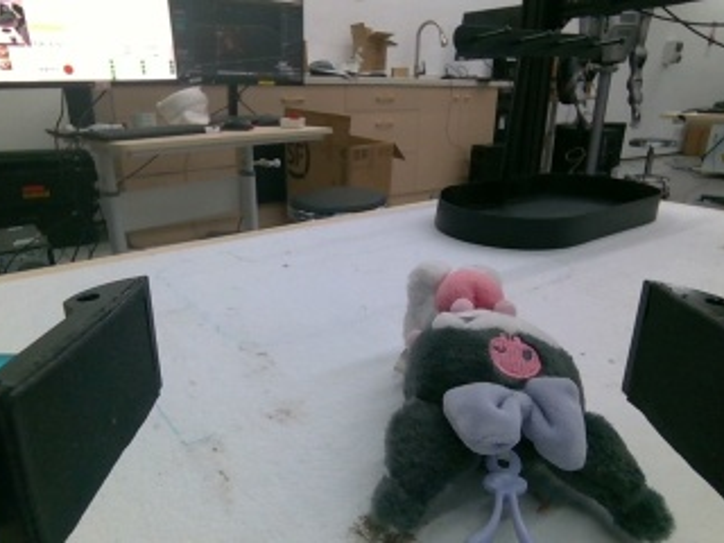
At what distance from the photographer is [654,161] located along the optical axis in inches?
172.56

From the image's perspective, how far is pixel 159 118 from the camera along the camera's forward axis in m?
1.79

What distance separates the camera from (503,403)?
15.7 cm

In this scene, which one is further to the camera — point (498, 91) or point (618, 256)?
point (498, 91)

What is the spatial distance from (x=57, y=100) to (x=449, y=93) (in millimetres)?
2322

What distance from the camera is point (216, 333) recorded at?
288mm

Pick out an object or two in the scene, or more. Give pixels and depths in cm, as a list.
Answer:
- toy (507, 435): 15.3 cm

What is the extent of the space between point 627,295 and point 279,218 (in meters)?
2.60

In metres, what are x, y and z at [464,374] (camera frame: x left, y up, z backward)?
(-0.035, -0.035, -0.167)

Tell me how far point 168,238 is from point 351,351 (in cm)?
243.6

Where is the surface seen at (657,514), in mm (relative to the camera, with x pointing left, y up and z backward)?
(-93, -77, -157)

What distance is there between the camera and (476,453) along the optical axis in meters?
0.16

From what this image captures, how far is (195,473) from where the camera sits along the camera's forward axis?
18.2 centimetres

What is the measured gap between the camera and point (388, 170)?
8.143 feet

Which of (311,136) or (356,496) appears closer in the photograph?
(356,496)

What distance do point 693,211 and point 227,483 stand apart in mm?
624

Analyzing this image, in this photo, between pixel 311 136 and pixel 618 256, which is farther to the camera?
pixel 311 136

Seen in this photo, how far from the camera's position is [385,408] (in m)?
0.22
